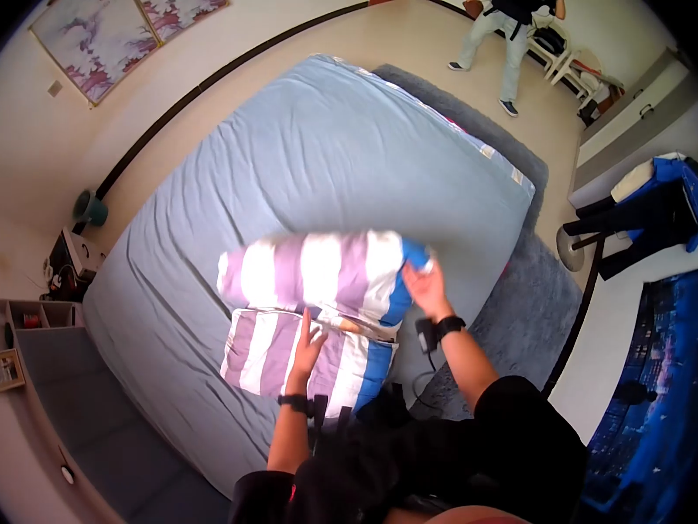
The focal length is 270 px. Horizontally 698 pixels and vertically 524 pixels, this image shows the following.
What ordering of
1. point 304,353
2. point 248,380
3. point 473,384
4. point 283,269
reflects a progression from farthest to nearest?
1. point 248,380
2. point 283,269
3. point 304,353
4. point 473,384

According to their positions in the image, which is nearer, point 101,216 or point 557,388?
point 557,388

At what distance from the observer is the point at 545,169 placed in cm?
167.4

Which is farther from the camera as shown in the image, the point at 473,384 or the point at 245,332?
the point at 245,332

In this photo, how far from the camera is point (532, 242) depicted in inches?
57.59

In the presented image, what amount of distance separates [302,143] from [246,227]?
1.471ft

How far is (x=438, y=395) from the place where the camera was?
1.298 metres

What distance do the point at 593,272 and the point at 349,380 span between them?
2.025 m

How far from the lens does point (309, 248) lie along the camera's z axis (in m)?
0.612

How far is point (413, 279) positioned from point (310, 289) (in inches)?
9.82

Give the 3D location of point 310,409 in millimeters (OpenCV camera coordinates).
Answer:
(-75, 292, 474)

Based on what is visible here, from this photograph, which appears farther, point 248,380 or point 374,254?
point 248,380

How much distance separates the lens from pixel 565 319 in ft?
4.557

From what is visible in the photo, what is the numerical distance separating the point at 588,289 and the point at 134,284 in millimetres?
2768

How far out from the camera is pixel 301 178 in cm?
103.8

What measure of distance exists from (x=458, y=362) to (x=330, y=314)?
0.469 meters

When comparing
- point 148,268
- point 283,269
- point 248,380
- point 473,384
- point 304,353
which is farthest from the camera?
point 148,268

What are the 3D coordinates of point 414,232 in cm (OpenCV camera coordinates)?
(24.7, -11.3, 98.6)

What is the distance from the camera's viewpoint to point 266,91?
116.0cm

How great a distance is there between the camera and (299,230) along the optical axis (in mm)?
973

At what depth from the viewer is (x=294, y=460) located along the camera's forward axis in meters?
0.341

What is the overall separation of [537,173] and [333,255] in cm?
199.4

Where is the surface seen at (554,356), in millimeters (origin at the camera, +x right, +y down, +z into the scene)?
(1404, 608, 1340)
